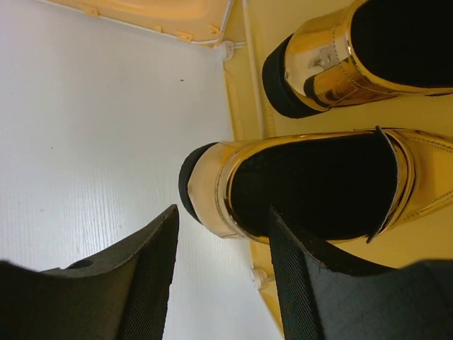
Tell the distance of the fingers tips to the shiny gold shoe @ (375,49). 13.5 centimeters
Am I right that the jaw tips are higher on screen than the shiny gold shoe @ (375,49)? no
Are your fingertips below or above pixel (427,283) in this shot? above
